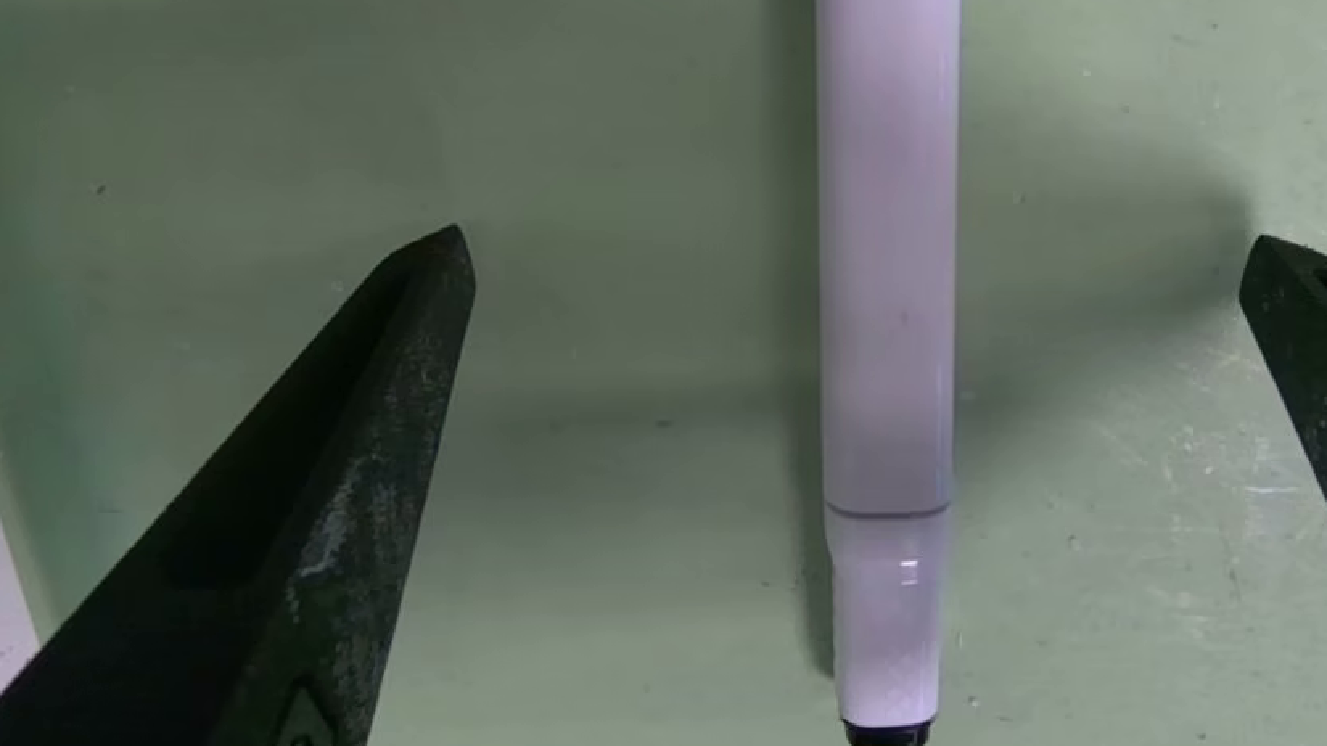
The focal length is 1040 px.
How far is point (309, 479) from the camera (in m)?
0.082
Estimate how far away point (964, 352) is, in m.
0.135
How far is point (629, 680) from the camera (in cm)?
14.9
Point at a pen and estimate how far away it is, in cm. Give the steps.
Position in the image: (887, 246)
Endpoints: (819, 233), (956, 233)
Span in pixels = 956 - 819 = 137 px
True span ~ 1.5 cm
Depth = focal length * true span / span in pixels = 1040 * 1.5 / 137 = 11.4 cm
